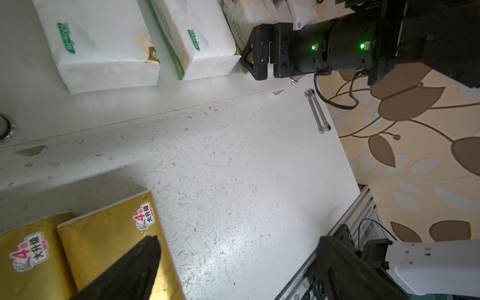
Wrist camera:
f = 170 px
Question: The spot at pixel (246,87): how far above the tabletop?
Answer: It's 2.6 in up.

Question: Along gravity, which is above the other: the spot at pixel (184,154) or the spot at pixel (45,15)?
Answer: It's the spot at pixel (45,15).

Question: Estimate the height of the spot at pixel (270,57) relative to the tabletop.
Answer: Its height is 5.4 in.

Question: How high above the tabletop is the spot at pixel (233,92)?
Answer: It's 2.6 in up.

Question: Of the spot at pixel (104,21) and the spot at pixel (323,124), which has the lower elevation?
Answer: It's the spot at pixel (323,124).

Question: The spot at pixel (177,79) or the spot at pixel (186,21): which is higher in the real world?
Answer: It's the spot at pixel (186,21).

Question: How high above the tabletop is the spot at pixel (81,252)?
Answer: It's 2.8 in up.

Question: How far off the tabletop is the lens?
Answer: The camera is at 11.8 in.

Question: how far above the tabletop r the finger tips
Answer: The tips are 8.2 in up.

